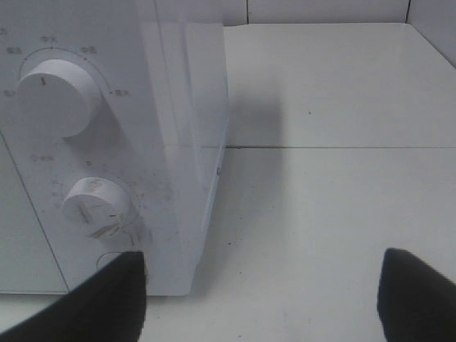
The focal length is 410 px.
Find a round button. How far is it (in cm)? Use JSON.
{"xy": [59, 96], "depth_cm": 20.5}
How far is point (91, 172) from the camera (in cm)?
24.9
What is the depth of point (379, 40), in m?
0.930
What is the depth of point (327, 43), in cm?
91.2
